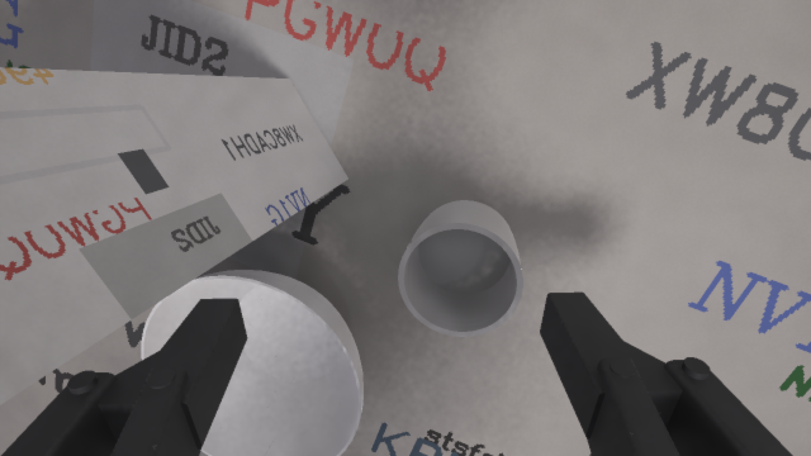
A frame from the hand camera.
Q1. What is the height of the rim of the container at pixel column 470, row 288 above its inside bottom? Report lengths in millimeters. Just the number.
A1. 29

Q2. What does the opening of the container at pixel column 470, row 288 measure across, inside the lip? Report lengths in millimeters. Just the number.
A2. 40

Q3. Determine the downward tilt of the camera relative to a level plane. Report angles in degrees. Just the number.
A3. 69

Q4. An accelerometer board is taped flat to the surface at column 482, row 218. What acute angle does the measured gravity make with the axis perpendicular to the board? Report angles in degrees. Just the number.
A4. 89

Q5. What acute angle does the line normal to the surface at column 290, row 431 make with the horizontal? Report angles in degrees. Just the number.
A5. 28

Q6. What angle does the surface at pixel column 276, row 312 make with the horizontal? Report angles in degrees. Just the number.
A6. 0

